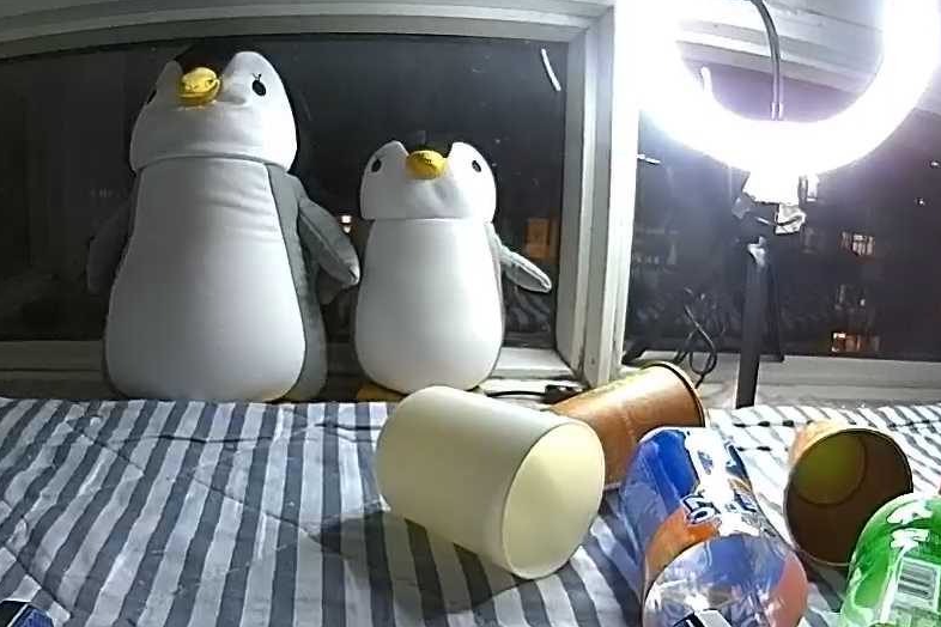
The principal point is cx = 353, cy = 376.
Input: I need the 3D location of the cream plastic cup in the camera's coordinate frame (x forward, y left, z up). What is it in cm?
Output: (30.3, -6.1, -3.7)
